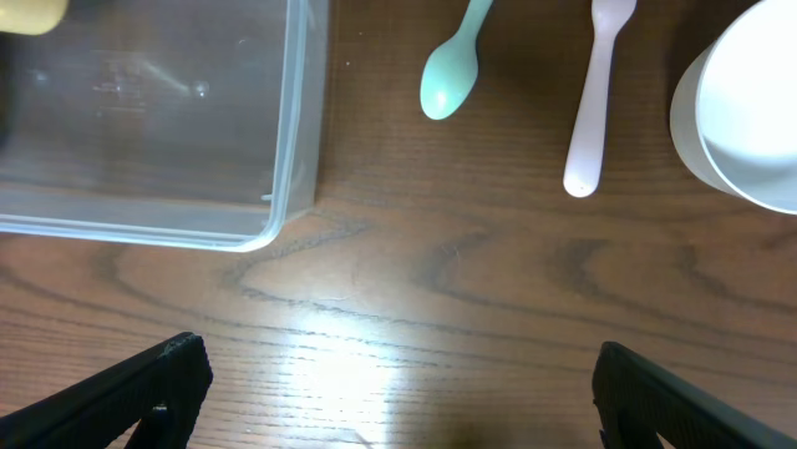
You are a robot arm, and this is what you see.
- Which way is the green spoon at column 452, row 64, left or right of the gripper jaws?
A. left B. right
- B
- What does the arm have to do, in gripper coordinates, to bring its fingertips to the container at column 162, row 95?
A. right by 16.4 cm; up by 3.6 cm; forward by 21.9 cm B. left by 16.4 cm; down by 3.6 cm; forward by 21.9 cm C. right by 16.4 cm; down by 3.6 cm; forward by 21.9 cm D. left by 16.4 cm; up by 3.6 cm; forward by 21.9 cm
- D
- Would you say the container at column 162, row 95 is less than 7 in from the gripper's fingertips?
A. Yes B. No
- B
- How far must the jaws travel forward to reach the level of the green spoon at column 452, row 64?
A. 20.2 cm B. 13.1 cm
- A
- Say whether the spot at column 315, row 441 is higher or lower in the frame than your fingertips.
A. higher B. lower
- B
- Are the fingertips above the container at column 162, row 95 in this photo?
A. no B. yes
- A
